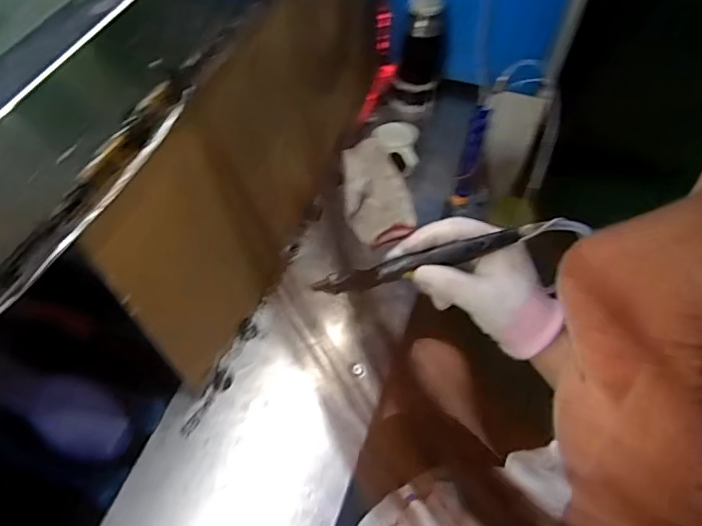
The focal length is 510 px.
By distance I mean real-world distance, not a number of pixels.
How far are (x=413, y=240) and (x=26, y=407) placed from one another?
53.5cm

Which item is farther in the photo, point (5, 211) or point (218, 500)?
point (5, 211)

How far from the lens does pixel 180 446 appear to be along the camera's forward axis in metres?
0.589

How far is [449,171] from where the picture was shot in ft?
2.771

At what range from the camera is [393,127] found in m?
0.813

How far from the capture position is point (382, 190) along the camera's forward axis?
2.587 ft

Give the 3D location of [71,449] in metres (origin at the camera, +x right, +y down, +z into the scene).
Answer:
(-0.338, 0.226, 0.619)

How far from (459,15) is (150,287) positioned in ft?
2.345

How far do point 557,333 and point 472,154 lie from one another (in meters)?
0.439

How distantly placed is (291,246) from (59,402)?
0.353 m

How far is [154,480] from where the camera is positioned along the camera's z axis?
0.569 meters

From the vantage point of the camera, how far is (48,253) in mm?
352

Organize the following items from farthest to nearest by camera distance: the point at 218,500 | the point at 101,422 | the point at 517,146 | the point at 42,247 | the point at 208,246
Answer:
1. the point at 517,146
2. the point at 208,246
3. the point at 101,422
4. the point at 218,500
5. the point at 42,247

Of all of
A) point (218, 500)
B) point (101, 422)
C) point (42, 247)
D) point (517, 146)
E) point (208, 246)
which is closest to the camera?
point (42, 247)

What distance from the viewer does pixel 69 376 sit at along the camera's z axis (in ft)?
2.123

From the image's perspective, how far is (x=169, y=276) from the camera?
711 mm

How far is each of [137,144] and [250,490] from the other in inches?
14.94

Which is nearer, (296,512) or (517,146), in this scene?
(296,512)

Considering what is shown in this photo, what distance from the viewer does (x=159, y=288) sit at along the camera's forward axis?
710 mm

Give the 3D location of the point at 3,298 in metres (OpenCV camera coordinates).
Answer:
(-0.223, 0.023, 0.329)

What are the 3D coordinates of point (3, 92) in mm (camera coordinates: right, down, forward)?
(-210, -103, 310)

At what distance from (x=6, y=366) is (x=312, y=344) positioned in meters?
0.368

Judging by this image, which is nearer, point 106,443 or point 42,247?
point 42,247
